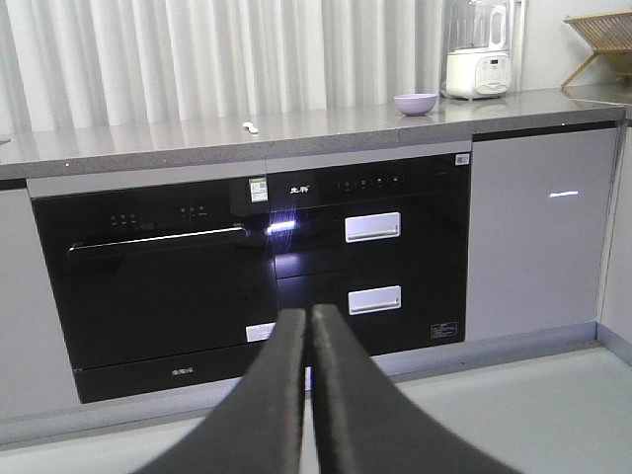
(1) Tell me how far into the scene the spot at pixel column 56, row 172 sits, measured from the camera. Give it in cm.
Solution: 119 cm
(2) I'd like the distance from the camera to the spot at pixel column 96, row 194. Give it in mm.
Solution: 1225 mm
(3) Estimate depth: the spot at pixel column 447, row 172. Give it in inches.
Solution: 54 in
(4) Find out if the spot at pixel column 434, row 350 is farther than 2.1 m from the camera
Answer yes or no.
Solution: no
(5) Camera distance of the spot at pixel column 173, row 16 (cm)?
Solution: 171 cm
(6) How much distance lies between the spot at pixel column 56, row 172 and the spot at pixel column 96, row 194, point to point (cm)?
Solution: 10 cm
